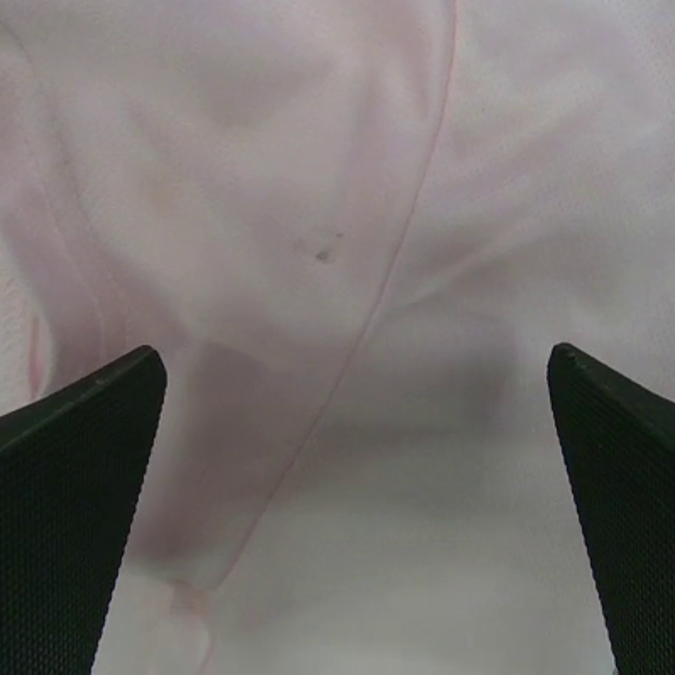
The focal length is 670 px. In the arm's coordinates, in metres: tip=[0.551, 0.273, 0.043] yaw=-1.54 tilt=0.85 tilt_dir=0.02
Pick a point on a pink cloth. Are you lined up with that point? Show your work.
Pink cloth: pixel (330, 134)
Where the gripper would land if lowered straight down: (353, 349)
Error right in the picture ~ -0.005 m
Error up in the picture ~ 0.053 m
Picture right, in the arm's axes = (cos(yaw), sin(yaw)) = (cos(-1.54), sin(-1.54)) = (0.031, -1.000)
Picture up, in the arm's axes = (-sin(yaw), cos(yaw)) = (1.000, 0.031)
Move = error right * picture right + error up * picture up = -0.005 * (0.031, -1.000) + 0.053 * (1.000, 0.031) = (0.053, 0.007) m
New position = tip + move = (0.551, 0.273) + (0.053, 0.007) = (0.604, 0.280) m
Length of the move = sqrt(0.053**2 + 0.007**2) = 0.053 m
Lined up (within 0.02 m)? 0.053 >= 0.02, so no
